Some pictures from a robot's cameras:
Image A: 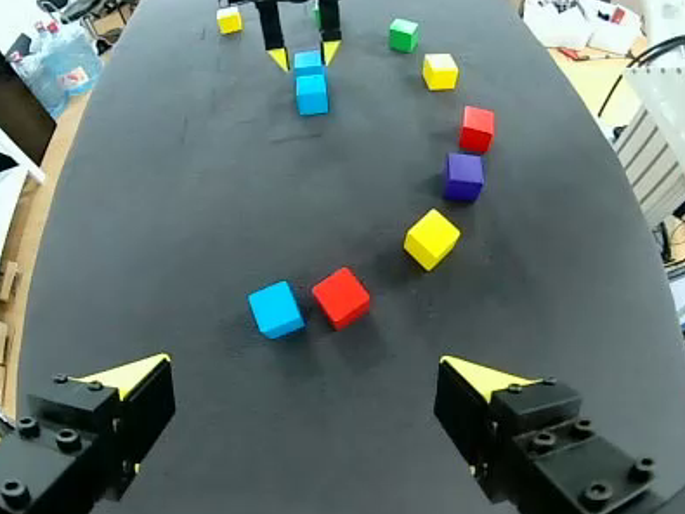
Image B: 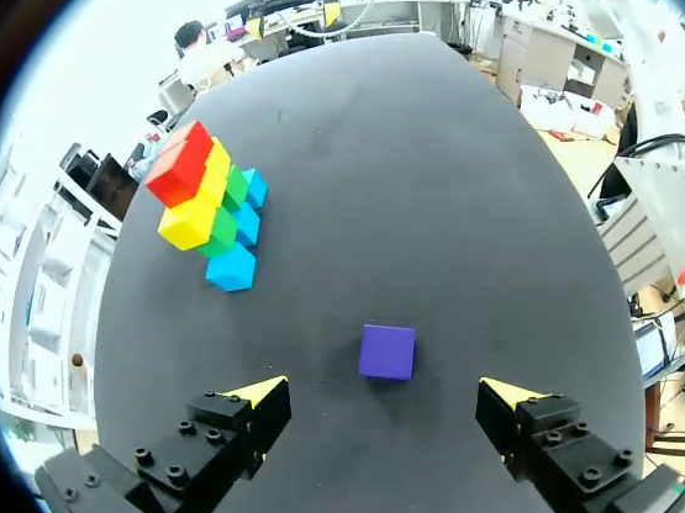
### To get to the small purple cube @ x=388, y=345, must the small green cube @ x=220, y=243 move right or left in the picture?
right

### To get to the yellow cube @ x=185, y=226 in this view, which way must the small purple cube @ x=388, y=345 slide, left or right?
left

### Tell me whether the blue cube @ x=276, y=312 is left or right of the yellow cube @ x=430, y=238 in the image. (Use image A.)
left

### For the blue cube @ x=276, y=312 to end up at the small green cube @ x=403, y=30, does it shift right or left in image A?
right

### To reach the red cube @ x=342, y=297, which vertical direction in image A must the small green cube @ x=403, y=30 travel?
down

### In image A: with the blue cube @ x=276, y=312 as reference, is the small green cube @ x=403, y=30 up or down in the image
up

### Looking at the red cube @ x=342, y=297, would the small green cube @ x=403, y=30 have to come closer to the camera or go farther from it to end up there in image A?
closer

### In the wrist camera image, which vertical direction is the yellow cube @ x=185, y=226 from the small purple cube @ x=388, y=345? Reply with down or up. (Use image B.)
up

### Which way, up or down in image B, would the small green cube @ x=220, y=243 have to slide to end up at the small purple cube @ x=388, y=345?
down

